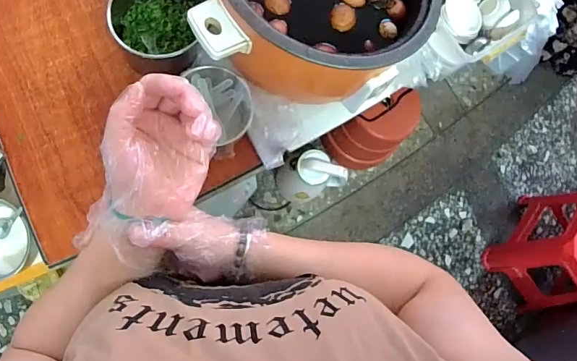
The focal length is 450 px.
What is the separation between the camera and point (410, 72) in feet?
2.677

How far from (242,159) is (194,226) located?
1.359 feet

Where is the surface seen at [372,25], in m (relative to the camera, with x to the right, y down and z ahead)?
(0.142, -0.238, 0.674)

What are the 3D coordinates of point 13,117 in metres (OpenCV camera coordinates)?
(-0.496, -0.102, 0.691)

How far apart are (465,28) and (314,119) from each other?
0.392 metres

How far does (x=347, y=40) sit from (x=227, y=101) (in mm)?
221

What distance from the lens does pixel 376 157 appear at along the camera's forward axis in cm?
156.8

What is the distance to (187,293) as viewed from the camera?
13.45 inches

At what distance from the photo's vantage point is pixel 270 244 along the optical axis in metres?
0.396

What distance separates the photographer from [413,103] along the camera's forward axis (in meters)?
1.380

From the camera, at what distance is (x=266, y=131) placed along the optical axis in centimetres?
73.0

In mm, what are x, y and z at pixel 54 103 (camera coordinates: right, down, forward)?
(-420, -131, 716)

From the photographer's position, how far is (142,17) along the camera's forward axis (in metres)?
0.738

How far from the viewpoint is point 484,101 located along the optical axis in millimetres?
1804

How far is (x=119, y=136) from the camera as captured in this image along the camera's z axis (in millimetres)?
310
